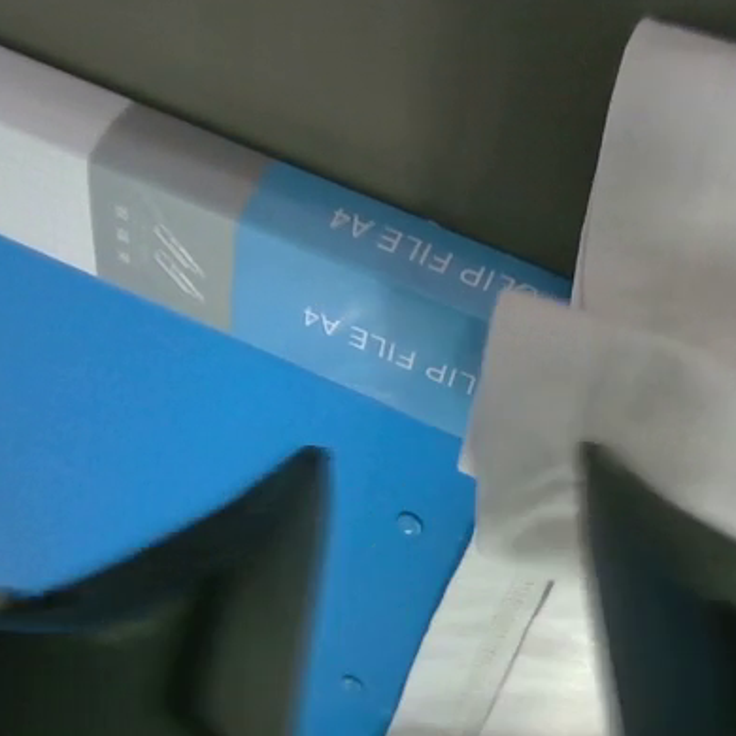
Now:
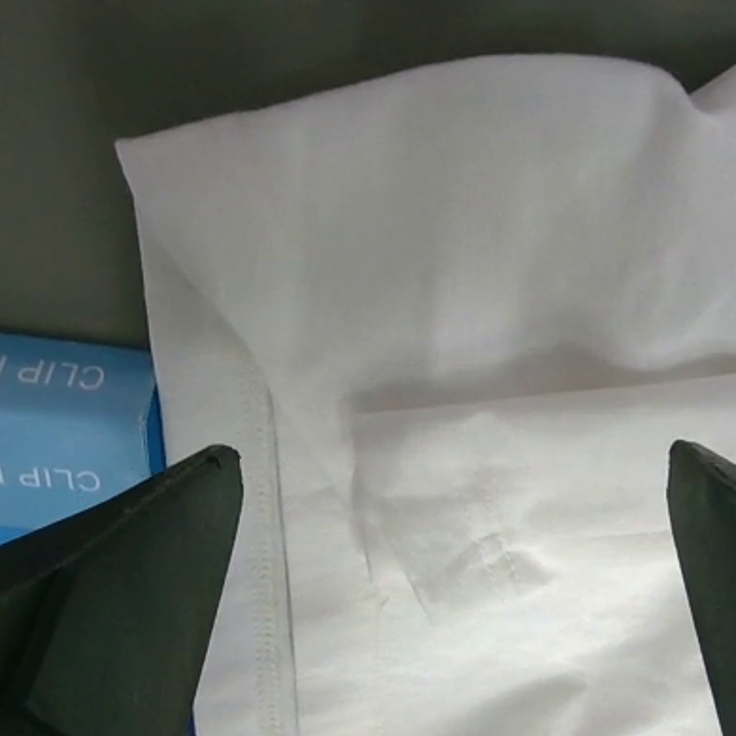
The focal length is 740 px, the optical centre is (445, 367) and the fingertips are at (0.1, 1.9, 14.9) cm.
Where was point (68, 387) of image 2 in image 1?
[501, 298]
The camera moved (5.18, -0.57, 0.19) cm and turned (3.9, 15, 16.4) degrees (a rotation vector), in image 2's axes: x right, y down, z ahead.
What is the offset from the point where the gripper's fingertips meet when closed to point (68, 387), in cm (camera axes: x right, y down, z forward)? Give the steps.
Match in image 1: (501, 298)
Lens distortion: small
With the camera's turn undone = (501, 298) rotated by (-3.9, -15, -16.4) degrees = (293, 362)
Parallax in x = 293 - 68 = 225 px
Pixels from centre = 293 - 445 = -152 px
Depth = (focal length * move right - pixels from centre * move ahead) / parallax = (740 * 5.18 - (-152) * 0.19) / 225 = (3833.2 - (-28.88)) / 225 = 3862.08 / 225 = 17.2 cm
Right of the camera = (x - centre x) * depth / focal length = (68 - 445) * 17.2 / 740 = -8.8 cm
Down from the camera = (y - centre y) * depth / focal length = (387 - 367) * 17.2 / 740 = 0.5 cm
Offset = (right, down, depth) - fingertips = (-8.8, 0.5, 17.2) - (0.1, 1.9, 14.9) = (-8.9, -1.4, 2.3) cm
Between the fingers? no
